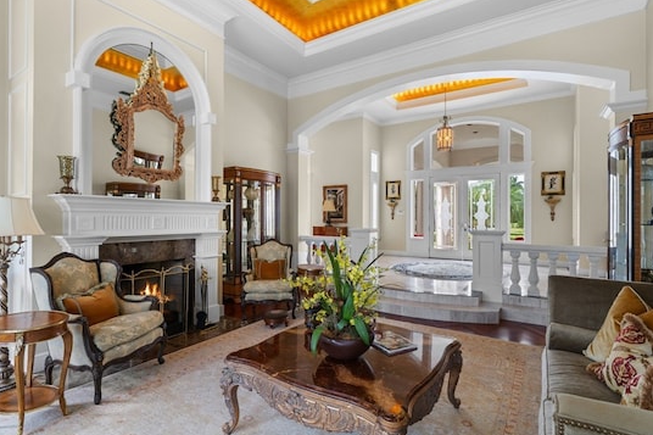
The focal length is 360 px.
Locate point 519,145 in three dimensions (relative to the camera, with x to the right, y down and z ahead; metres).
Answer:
(4.33, -1.61, 7.86)

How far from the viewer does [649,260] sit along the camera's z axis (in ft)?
9.24

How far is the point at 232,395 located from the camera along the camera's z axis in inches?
85.2

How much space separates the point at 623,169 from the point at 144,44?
4802 millimetres

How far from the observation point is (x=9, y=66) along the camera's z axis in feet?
11.0

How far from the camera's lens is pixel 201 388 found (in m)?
2.72

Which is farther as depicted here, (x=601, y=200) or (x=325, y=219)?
(x=325, y=219)

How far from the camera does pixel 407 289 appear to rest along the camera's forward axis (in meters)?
5.19

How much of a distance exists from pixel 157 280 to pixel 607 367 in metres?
3.94

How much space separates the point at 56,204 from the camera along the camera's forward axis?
3127 mm

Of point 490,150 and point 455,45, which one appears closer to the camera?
point 455,45

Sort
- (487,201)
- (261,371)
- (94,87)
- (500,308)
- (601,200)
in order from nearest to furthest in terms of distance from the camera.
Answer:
1. (261,371)
2. (94,87)
3. (500,308)
4. (601,200)
5. (487,201)

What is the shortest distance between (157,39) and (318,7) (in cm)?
208

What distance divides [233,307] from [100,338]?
2566mm

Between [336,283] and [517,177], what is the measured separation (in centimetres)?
723

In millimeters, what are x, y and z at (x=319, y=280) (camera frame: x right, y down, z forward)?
(-39, 394, 2221)

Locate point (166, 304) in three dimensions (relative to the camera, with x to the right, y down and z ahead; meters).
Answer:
(-1.78, 0.97, 4.04)

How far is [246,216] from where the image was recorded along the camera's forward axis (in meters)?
5.35

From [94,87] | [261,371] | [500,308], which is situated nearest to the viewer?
[261,371]

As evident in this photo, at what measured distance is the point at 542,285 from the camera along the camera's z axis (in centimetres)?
547

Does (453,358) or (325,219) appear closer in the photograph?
(453,358)

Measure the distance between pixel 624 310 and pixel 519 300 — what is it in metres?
2.70

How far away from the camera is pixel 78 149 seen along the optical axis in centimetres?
326
